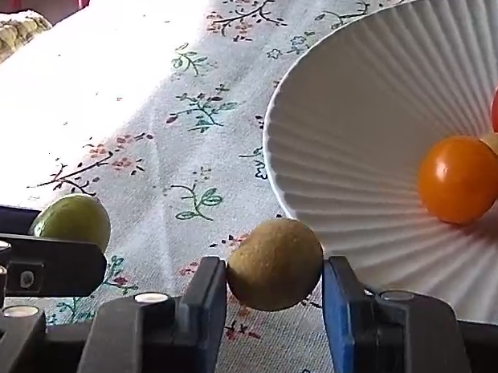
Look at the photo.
If every pixel's x were replaced by width minus x, which side would the white ribbed bowl at pixel [438, 45] land on, right or left? Answer: Left
If the robot shifts sideways to the camera's left, does it go toward or away from the white ribbed bowl at pixel [438, 45]? Answer: Away from
